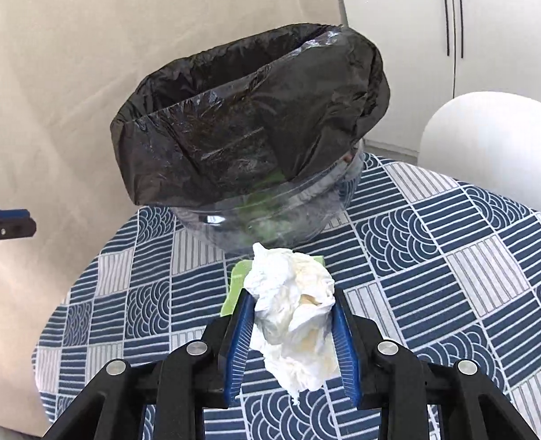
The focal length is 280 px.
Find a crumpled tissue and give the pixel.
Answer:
[294, 311]

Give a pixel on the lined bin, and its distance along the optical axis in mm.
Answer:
(252, 119), 158 mm

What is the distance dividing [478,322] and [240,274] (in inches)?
8.76

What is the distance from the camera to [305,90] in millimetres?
150

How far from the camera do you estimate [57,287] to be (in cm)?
48.3

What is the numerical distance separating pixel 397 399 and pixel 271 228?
0.651 feet

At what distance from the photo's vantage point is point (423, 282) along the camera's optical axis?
8.64 inches

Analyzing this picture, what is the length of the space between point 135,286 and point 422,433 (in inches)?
14.05

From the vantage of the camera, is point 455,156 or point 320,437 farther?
point 455,156

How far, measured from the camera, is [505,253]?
20.3 cm

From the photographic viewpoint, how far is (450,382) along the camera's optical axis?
2.24 inches

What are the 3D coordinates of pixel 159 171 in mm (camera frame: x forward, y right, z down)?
(189, -82, -36)

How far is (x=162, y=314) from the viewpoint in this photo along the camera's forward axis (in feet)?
0.929

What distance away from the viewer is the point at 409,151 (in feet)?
4.347

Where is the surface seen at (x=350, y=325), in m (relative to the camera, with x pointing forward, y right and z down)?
(0.087, 0.027, 0.036)

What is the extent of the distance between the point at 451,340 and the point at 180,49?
2.422 ft

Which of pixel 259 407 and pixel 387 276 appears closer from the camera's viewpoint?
pixel 259 407

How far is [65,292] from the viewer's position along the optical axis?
50.2cm

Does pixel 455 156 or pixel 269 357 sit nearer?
pixel 269 357
